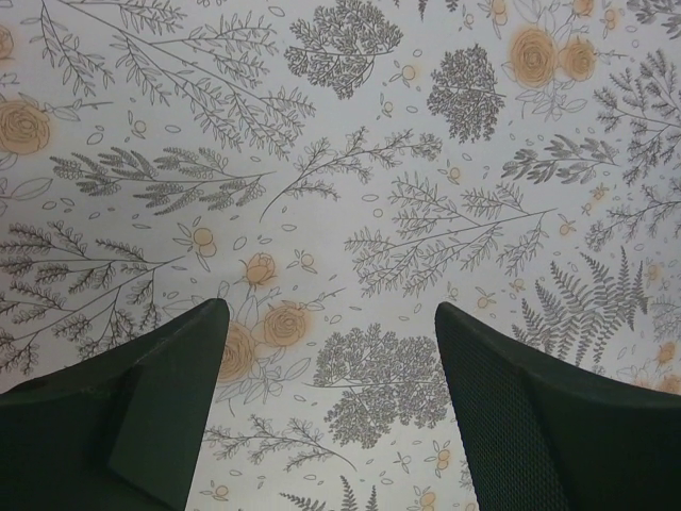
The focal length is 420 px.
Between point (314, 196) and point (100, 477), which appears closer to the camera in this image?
point (100, 477)

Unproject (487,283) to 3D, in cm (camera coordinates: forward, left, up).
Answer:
(30.4, -11.4, -1.8)

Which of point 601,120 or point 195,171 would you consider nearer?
point 195,171

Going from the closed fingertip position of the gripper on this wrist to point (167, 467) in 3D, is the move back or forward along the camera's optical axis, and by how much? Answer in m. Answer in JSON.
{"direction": "back", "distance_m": 0.051}

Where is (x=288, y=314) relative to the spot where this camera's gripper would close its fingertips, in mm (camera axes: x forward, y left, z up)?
(113, 26, -17)

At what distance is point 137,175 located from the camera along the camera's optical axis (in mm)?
226

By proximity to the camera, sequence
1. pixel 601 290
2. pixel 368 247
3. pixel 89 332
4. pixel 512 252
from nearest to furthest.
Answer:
1. pixel 89 332
2. pixel 368 247
3. pixel 512 252
4. pixel 601 290

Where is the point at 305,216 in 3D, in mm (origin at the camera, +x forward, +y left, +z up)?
(257, 16, 26)

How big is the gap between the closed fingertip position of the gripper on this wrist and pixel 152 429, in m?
0.07

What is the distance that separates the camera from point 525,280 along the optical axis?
0.31 meters

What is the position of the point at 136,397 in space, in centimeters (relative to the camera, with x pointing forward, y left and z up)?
(8.3, 3.9, -2.8)

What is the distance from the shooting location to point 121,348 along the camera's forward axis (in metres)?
0.10

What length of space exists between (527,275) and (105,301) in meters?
0.29

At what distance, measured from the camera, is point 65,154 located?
0.21 metres

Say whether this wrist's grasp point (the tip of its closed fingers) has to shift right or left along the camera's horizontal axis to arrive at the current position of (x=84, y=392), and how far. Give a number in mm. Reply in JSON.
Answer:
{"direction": "left", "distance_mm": 40}

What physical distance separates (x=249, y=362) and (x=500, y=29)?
0.28m

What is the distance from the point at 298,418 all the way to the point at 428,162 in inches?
7.47

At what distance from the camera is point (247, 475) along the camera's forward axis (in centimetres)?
26.9

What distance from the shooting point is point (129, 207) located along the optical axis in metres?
0.23

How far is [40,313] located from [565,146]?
1.178 feet

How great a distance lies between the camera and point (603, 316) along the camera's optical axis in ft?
1.13

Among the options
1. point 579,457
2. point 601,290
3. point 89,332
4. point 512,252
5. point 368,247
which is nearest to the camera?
point 579,457

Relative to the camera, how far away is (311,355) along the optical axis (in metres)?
0.27

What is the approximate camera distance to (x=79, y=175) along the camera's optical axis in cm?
21.8

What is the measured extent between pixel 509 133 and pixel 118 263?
10.48 inches

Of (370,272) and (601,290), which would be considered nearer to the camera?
(370,272)

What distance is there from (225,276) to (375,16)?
18.1 centimetres
